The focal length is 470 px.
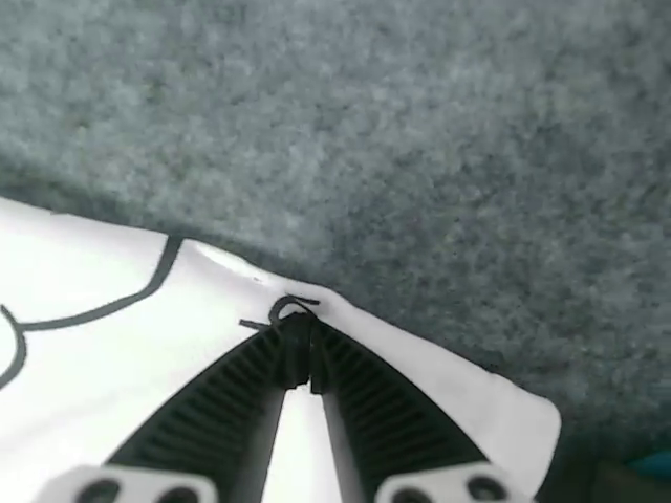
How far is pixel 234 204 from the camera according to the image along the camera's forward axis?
0.323ft

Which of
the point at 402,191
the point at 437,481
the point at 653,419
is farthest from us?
the point at 653,419

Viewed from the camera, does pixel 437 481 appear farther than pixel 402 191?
No

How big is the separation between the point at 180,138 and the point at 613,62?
8.2cm

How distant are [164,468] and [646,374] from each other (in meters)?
0.109

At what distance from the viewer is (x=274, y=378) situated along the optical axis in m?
0.106

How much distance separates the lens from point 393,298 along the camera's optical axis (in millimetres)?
107

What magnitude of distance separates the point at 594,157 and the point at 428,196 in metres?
0.033

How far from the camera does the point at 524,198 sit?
9.7 cm

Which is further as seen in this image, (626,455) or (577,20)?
(626,455)

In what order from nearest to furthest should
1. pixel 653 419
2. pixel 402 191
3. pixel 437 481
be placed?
pixel 437 481 < pixel 402 191 < pixel 653 419

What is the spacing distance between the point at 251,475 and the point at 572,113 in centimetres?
9.0

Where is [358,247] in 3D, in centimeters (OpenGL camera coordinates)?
(0.3, 0.1, -10.2)

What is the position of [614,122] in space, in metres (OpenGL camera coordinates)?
(0.051, 0.025, -0.091)

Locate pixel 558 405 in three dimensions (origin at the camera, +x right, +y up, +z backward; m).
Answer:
(0.053, -0.039, -0.119)

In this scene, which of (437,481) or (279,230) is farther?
(279,230)

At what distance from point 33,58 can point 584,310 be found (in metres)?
0.124

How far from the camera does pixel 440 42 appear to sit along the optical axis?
0.085 meters

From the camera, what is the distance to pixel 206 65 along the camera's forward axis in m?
0.087

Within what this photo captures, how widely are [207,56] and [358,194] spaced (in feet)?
0.125

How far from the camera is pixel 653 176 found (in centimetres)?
9.5

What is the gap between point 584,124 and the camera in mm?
91

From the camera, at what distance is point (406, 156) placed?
0.308ft
